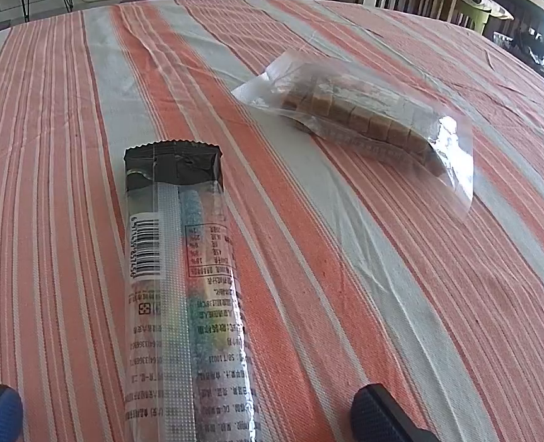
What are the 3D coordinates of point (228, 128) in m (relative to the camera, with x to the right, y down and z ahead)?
(-0.022, -0.050, 0.206)

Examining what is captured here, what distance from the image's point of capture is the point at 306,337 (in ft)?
0.42

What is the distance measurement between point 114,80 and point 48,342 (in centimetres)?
18.8

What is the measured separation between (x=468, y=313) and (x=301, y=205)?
8.7 centimetres

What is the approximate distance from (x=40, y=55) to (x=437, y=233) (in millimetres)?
315

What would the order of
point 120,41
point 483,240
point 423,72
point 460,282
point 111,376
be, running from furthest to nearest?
1. point 423,72
2. point 120,41
3. point 483,240
4. point 460,282
5. point 111,376

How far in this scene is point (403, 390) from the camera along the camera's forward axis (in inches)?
4.70

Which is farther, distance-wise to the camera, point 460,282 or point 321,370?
point 460,282

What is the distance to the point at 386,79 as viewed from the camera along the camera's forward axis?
28.7 cm

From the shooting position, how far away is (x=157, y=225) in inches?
5.23

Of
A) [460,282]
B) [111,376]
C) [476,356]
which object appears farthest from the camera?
[460,282]

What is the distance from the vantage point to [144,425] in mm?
88

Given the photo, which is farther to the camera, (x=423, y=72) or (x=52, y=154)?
(x=423, y=72)

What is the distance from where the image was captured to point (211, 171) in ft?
0.51

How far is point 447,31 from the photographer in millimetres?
534

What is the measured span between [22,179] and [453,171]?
22.2 cm

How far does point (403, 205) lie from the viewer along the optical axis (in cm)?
18.7

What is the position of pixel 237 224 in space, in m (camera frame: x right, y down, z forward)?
(-0.014, 0.001, 0.158)

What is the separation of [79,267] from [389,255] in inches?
4.95

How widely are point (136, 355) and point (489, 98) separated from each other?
15.68 inches

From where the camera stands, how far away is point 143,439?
0.09 meters

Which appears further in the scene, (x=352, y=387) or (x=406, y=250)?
(x=406, y=250)

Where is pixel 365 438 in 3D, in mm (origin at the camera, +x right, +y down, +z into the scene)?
(30, 60, 98)
